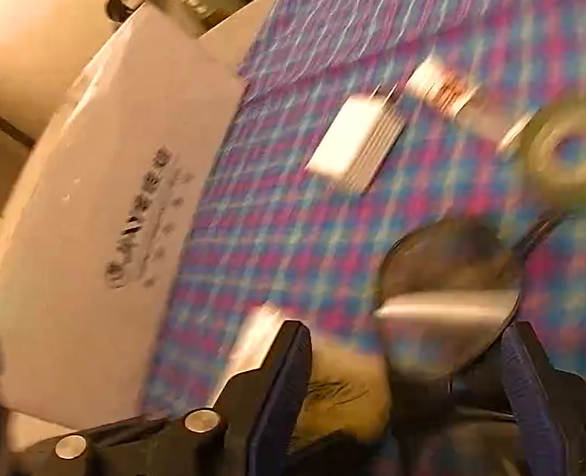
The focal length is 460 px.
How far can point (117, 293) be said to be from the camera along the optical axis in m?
0.291

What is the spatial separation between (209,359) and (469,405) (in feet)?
0.560

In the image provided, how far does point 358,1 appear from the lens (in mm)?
326

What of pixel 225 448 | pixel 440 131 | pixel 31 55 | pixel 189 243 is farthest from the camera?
pixel 31 55

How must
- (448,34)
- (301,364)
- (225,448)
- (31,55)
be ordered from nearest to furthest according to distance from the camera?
1. (225,448)
2. (301,364)
3. (448,34)
4. (31,55)

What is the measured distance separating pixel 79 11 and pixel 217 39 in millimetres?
2670

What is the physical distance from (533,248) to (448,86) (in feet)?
0.302

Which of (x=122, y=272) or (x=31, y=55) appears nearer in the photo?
(x=122, y=272)

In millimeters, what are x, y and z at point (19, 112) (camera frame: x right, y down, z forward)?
(-3042, -1239, 4239)

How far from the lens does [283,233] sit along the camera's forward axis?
0.254 meters

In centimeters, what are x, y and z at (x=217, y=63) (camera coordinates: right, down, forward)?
(-6.9, -14.4, 36.8)

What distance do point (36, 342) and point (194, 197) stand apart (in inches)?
6.23

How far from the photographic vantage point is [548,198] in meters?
0.145

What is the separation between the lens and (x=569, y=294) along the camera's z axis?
0.128 metres

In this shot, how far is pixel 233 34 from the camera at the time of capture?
1.701 feet

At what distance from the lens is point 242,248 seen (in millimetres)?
279

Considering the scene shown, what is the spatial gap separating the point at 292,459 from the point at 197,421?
57mm

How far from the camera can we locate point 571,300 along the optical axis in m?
0.127

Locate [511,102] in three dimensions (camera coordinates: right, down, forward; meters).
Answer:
(0.092, -0.059, 0.177)

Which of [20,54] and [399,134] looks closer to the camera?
[399,134]

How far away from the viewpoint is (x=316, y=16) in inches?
14.41

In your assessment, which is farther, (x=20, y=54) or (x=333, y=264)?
(x=20, y=54)

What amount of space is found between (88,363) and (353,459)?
0.207 m
